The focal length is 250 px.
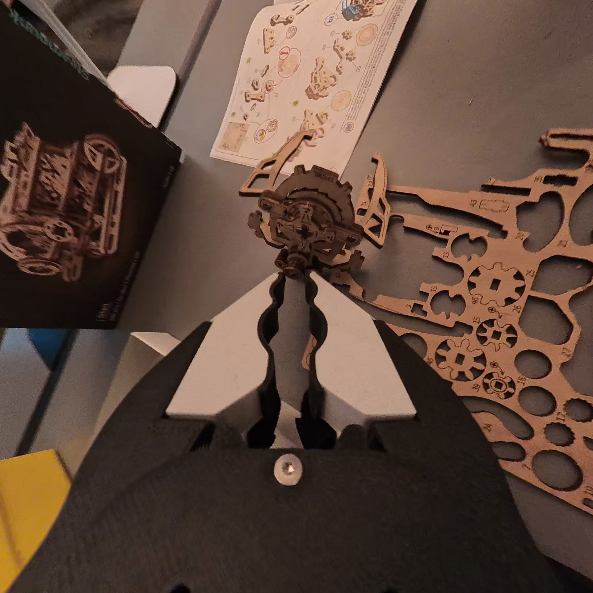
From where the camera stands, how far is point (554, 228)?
0.123 metres

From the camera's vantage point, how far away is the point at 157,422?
6.3 centimetres

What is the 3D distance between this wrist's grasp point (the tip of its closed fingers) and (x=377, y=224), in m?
0.060

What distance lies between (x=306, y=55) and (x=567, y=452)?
296 mm

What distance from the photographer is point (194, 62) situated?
0.275m

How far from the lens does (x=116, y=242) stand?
0.232 metres

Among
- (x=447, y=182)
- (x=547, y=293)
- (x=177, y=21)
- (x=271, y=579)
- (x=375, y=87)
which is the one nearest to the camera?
(x=271, y=579)

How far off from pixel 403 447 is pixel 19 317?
0.278 metres

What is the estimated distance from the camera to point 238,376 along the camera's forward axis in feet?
0.243

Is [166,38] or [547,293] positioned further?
[166,38]

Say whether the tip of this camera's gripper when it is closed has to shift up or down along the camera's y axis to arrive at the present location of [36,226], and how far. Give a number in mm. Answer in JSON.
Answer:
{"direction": "up", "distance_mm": 37}

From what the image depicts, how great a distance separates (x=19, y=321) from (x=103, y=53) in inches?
120.25

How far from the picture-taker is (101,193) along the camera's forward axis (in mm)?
209

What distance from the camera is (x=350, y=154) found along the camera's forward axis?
0.177 metres

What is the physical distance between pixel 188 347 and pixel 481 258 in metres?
0.147

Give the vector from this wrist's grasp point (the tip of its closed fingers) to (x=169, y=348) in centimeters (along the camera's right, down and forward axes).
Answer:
(-9.8, 5.5, 4.0)

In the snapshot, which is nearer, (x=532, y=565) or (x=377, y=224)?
(x=532, y=565)

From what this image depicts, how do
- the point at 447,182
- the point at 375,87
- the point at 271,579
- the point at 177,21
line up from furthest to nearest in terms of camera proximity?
the point at 177,21
the point at 375,87
the point at 447,182
the point at 271,579

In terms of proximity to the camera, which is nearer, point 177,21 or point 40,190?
point 40,190

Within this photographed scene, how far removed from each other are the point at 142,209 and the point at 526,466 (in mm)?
327

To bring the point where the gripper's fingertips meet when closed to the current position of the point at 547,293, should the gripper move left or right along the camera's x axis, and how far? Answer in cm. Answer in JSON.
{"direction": "right", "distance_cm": 12.2}

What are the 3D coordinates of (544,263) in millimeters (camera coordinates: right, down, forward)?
(122, -16, 123)

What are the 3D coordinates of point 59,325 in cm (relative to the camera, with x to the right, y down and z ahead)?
(-20.8, 2.6, 21.9)

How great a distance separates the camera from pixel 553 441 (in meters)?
0.112

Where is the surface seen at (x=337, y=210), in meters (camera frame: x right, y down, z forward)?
(0.020, -0.041, 0.119)

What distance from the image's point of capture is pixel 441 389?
0.070 meters

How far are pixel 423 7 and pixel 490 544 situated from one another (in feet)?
0.906
